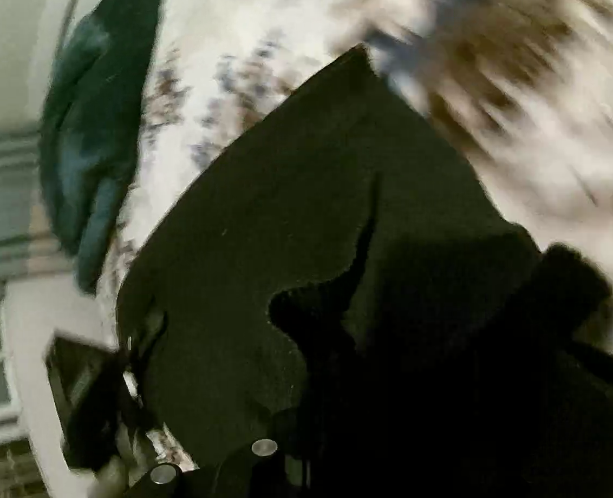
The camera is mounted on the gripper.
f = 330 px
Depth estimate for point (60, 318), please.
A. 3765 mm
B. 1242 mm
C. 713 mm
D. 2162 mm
B
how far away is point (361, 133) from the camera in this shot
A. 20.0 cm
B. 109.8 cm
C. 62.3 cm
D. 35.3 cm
A
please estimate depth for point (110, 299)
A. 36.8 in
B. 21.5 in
A
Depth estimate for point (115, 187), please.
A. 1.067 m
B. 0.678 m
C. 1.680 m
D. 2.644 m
B
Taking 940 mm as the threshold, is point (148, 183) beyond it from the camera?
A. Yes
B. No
B
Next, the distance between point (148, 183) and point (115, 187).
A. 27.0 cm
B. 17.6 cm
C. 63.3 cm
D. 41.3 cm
B
